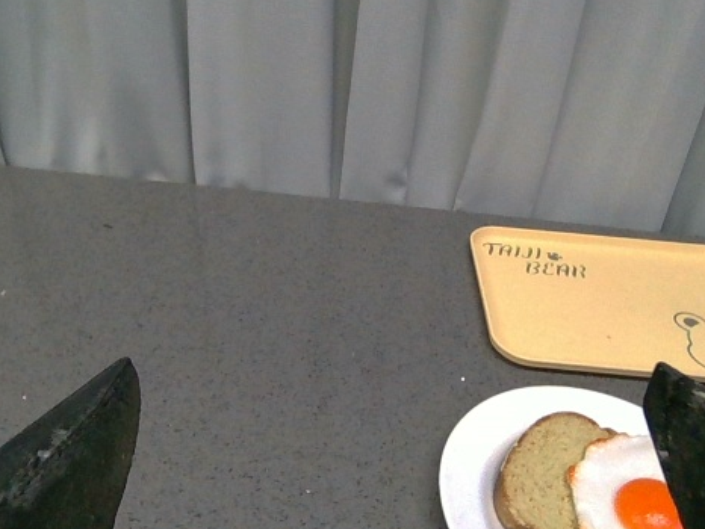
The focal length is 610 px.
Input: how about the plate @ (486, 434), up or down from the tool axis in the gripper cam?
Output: Down
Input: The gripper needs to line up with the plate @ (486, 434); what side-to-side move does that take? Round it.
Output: Right by 10 centimetres
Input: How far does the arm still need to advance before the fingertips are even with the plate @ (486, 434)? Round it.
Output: 23 centimetres
